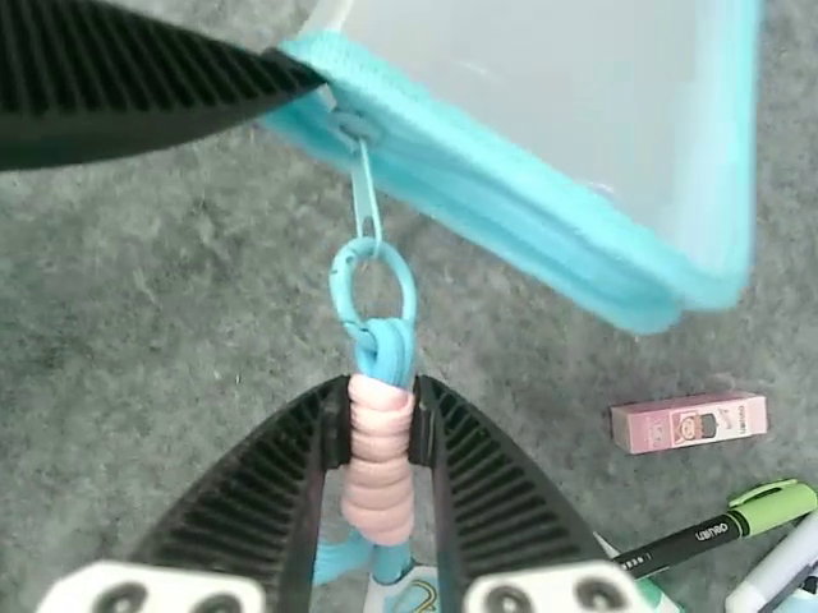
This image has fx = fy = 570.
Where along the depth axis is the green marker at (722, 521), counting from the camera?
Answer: 23.2 centimetres
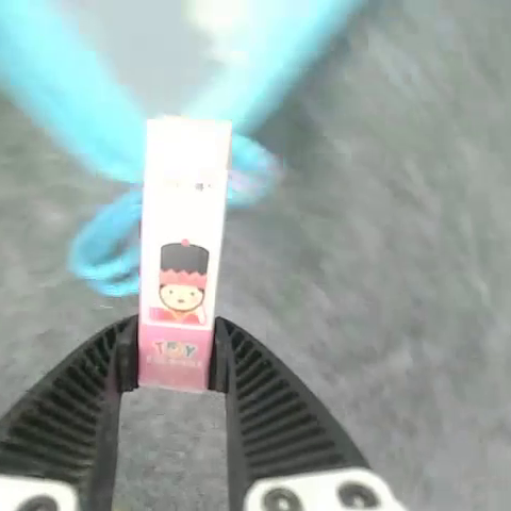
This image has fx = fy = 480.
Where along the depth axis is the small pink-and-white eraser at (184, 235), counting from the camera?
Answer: 11.0 centimetres
